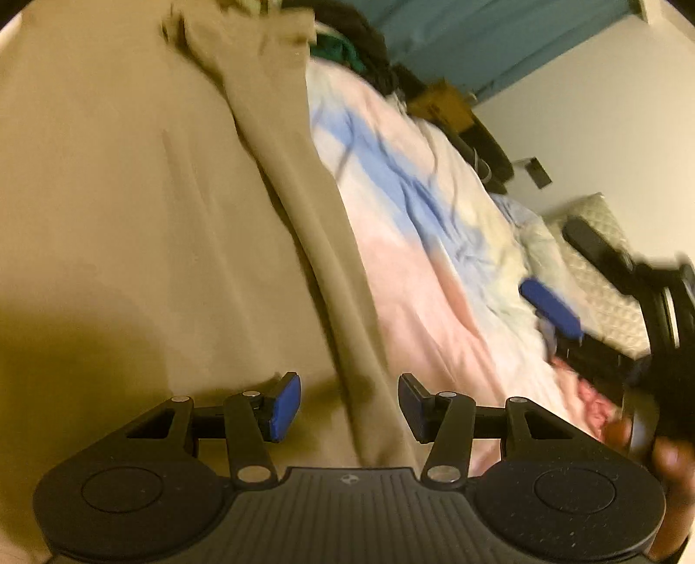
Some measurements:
Prompt: If I'm looking through this camera, how far away is point [384, 74], in meters?
Response: Approximately 1.02 m

Prompt: So how far away from us is point [591, 159] in this picture, in meters?
Response: Approximately 1.22 m

Prompt: Point [359, 148] — depth, in meters?
Response: Approximately 0.41 m

Prompt: Camera distance of point [514, 178], in meters?
Response: Approximately 1.55 m

Prompt: Going by depth from the camera, is point [564, 202] the nearer one relative to point [585, 296]? Write 1 for yes and 0 for no.
Response: 0

Prompt: Give me the direct distance from point [359, 148] to point [591, 159]. Answer in meters.
Response: Approximately 1.58 m

Prompt: What is the distance between the camera and point [537, 140], in meters?
Response: Approximately 1.41 m

Prompt: What's the as-the-crow-flies distance from point [537, 140] to point [564, 202], in meters?
Response: Approximately 0.39 m

